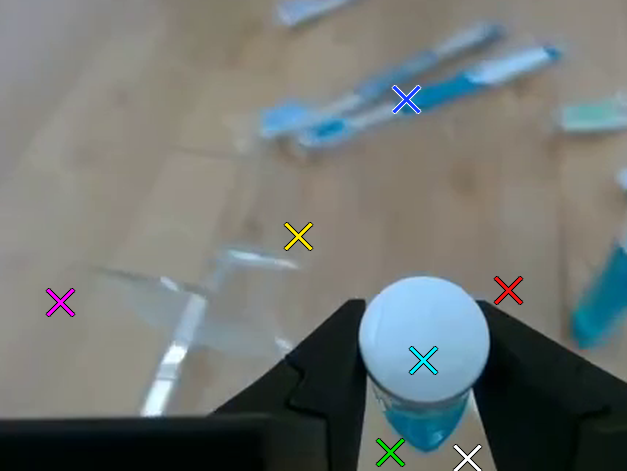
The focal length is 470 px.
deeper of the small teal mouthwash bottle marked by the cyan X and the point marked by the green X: the point marked by the green X
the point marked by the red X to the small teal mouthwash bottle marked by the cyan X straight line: 170 mm
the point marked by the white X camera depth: 195 mm
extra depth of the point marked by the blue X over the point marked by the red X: 66 mm
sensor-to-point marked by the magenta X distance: 265 mm
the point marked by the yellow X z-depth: 262 mm
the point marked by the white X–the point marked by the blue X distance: 206 mm
